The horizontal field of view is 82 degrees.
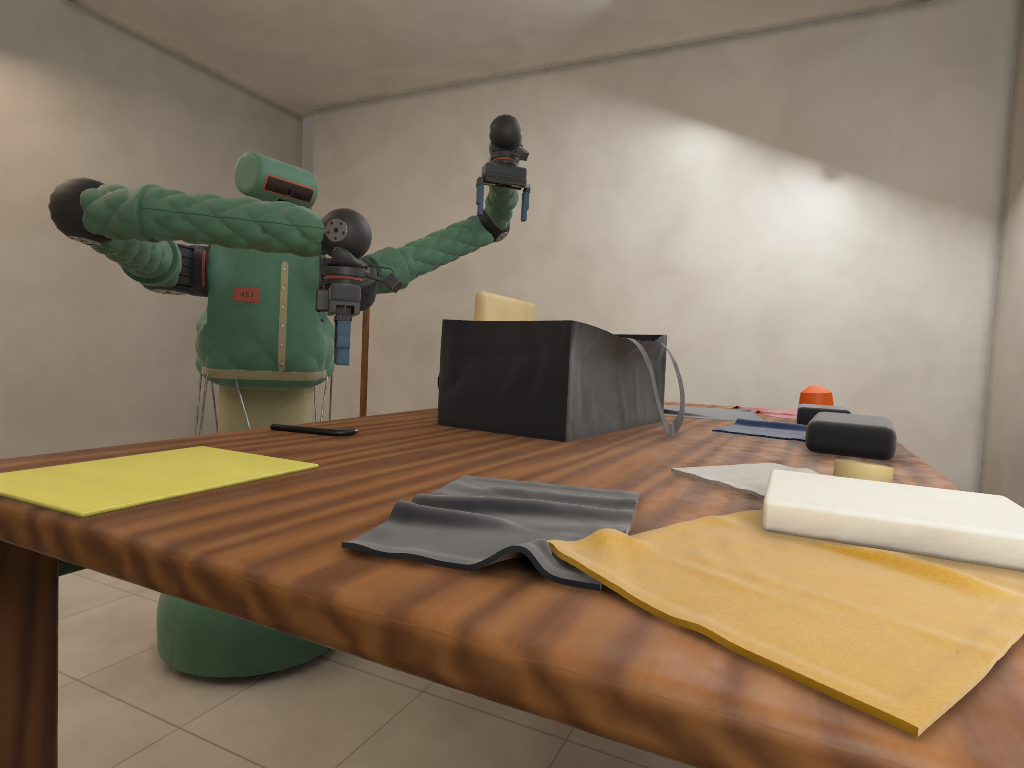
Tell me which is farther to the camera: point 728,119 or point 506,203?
point 728,119

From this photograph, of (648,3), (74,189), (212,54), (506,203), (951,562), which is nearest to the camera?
(951,562)

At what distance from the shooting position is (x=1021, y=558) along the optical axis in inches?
17.98

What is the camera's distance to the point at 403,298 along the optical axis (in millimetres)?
3676

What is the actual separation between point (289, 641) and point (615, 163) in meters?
2.62

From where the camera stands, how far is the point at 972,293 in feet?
8.06

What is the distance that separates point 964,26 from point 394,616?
326.7 cm

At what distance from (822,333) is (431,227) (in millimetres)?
2206

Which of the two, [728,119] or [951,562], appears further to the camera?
[728,119]

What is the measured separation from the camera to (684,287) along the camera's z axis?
2951mm

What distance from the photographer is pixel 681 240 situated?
2.95m

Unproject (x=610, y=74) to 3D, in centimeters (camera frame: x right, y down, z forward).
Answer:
(51.1, -160.5, 308.1)

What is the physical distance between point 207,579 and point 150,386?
3.33 meters

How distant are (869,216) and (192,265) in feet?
8.73

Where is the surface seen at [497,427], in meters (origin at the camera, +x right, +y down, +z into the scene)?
(-0.028, 0.084, 1.152)

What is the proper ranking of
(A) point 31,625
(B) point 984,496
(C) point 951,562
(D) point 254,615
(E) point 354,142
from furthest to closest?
1. (E) point 354,142
2. (A) point 31,625
3. (B) point 984,496
4. (C) point 951,562
5. (D) point 254,615

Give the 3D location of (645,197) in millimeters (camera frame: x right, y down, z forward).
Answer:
(679, -948, 3021)

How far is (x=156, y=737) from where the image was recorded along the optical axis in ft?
4.38

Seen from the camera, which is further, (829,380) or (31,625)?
(829,380)

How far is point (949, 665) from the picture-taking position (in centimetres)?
31.0

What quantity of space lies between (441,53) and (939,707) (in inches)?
136.31

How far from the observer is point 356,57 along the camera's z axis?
3.20m

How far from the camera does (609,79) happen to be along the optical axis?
10.118ft
